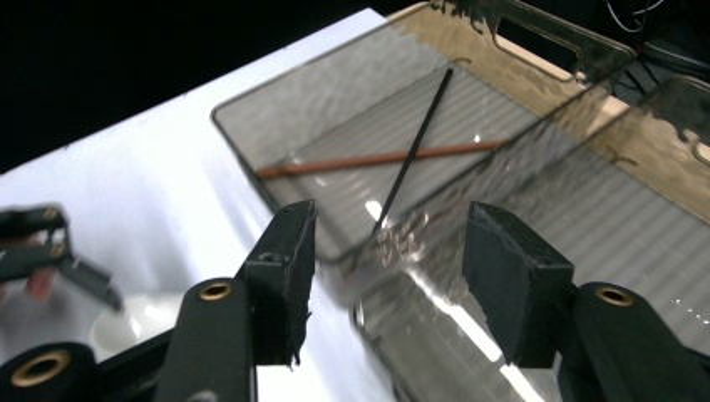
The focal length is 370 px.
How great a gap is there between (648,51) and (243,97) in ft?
5.09

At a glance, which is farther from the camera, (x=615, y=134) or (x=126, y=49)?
(x=126, y=49)

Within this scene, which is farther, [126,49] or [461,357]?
[126,49]

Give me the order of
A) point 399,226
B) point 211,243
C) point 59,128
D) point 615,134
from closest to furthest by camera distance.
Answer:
point 399,226, point 615,134, point 211,243, point 59,128

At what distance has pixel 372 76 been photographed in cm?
32.7

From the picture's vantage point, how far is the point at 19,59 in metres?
0.40

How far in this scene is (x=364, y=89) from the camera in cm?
33.2

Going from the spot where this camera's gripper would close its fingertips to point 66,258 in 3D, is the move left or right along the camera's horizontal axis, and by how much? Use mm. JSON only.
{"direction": "left", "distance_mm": 168}

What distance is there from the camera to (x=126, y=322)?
23.7cm

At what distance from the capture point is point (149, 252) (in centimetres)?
28.4

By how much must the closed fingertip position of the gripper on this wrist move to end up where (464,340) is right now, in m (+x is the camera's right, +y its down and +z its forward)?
(0.058, 0.078, 0.108)

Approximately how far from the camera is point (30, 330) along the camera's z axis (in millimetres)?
256

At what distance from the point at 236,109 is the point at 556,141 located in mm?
236

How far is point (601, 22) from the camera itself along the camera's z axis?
1187 mm

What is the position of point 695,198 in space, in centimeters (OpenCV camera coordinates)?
(23.8, -0.2, 25.2)

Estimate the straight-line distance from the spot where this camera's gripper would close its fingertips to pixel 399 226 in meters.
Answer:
0.08

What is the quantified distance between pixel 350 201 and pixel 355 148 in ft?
0.19

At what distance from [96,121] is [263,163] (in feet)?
1.00

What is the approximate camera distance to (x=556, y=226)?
0.26m

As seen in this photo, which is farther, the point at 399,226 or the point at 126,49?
the point at 126,49

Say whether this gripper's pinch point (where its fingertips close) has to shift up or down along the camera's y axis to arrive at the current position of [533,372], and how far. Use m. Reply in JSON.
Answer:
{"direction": "down", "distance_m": 0.092}

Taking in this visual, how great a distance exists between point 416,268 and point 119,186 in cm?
28.6

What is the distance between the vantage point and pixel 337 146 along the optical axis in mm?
326

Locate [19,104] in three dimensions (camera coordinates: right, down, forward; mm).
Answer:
(-382, -110, 412)

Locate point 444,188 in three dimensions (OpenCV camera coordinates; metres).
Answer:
(0.048, -0.007, 0.196)

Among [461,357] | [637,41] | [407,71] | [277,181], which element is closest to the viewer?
[461,357]

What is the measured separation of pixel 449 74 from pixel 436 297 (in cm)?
23.1
